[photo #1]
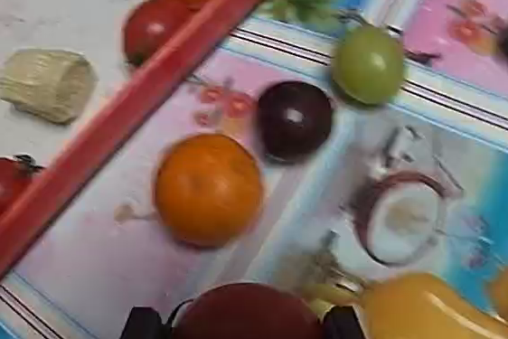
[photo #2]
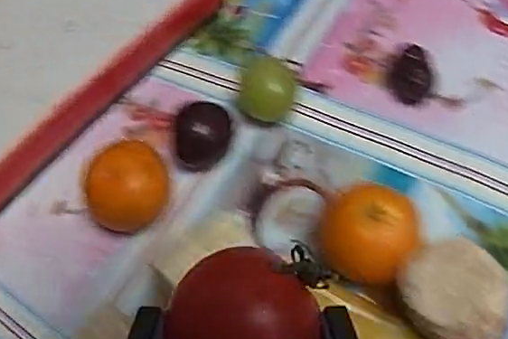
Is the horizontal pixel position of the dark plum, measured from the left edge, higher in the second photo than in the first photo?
no

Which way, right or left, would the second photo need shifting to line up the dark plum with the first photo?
right

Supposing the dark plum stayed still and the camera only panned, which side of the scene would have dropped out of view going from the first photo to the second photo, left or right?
left

